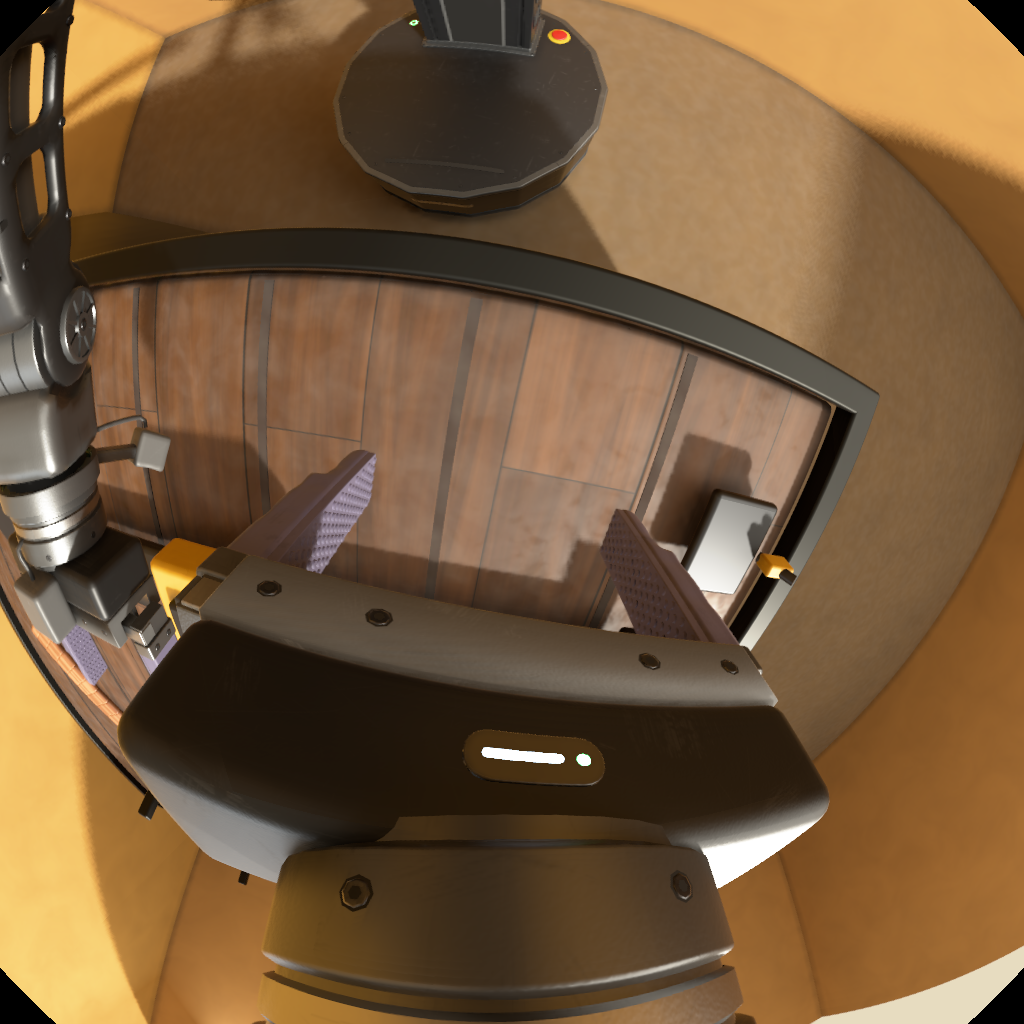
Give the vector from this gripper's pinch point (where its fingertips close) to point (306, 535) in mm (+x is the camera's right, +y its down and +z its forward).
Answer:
(-48, 10, -81)

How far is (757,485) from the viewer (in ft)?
1.23

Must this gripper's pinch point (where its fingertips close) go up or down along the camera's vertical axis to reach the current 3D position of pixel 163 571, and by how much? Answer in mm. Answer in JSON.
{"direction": "down", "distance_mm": 61}

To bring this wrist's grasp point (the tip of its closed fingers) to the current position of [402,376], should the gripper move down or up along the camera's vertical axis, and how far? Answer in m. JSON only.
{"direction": "up", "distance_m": 0.111}

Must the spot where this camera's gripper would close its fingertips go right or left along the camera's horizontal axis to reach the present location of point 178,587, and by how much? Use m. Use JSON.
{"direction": "left", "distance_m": 0.317}

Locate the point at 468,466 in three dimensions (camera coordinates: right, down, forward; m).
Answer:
(-0.039, -0.041, 0.367)

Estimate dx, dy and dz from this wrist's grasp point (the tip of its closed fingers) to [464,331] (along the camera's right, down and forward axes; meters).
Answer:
(-0.030, -0.142, 0.125)

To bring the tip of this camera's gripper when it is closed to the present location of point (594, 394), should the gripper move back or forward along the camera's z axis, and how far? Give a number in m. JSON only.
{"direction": "forward", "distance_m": 0.151}

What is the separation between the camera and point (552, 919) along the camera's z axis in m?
0.02

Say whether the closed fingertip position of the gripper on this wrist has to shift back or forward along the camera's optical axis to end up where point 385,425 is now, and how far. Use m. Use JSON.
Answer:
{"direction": "forward", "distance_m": 0.163}

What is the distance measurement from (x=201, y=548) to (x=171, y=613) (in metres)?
0.07

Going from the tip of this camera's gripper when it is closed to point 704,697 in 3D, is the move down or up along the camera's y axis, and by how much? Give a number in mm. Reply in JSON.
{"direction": "down", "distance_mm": 38}

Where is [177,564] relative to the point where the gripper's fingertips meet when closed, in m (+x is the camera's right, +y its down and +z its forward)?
(-0.315, 0.054, 0.120)

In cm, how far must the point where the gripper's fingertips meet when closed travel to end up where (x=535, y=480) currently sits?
19.2

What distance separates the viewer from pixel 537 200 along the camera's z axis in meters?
0.85

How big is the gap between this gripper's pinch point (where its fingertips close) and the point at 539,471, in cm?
19.0

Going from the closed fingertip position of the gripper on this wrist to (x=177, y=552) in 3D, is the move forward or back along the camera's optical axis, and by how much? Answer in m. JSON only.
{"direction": "forward", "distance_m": 0.134}

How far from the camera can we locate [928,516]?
4.242 feet

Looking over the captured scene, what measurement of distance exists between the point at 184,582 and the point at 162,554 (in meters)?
0.05
